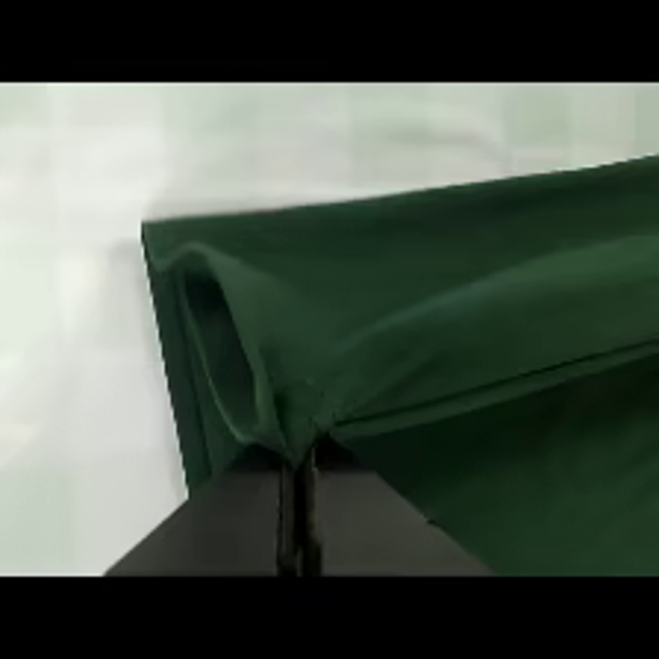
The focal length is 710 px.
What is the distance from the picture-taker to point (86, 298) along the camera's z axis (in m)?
0.264

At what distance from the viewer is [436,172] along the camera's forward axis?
1.032ft

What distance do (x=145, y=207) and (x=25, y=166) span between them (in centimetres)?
4.4

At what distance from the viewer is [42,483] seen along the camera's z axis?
0.265 metres

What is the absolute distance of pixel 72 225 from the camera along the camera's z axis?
25.9cm

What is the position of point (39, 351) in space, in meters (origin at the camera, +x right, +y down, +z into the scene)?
(-0.098, 0.004, 0.260)

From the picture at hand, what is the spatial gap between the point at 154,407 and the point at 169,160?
96mm

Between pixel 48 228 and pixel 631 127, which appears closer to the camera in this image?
pixel 48 228

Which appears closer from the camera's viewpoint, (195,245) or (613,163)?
(195,245)

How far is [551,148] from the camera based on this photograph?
0.337m

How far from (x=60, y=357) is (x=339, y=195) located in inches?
5.13

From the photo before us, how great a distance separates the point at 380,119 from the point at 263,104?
0.053m

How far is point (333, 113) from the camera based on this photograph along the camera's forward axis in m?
0.294

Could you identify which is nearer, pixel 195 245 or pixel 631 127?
pixel 195 245

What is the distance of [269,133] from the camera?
28.4 cm

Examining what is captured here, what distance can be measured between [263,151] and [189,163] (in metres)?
0.031

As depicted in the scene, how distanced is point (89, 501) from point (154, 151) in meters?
0.136

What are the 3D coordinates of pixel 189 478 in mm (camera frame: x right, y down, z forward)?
(-46, 54, 277)

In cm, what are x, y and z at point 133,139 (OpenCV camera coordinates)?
(-6.5, -7.5, 26.4)

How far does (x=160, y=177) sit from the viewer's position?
0.269 m

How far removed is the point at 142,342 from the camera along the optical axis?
10.75 inches
